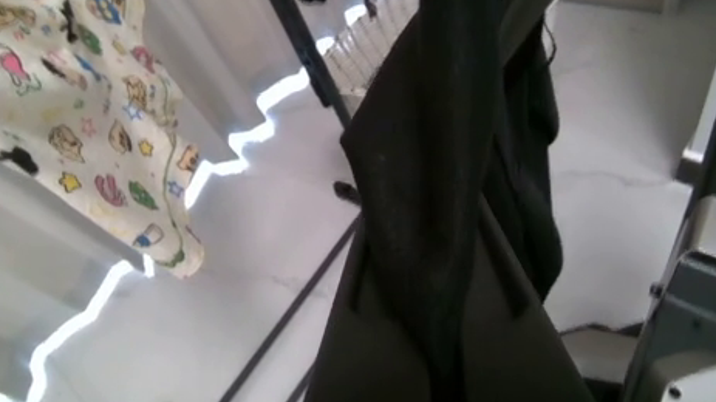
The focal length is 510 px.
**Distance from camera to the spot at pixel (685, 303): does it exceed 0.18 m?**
Yes

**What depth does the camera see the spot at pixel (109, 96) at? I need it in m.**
0.66 m

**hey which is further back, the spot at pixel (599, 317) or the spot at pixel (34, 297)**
The spot at pixel (34, 297)

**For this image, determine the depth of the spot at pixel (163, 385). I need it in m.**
1.26 m

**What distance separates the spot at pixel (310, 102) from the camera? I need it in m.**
1.67 m

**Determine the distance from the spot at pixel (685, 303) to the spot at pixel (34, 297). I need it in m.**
1.34 m

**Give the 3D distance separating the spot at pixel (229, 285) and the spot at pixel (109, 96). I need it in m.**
0.80 m

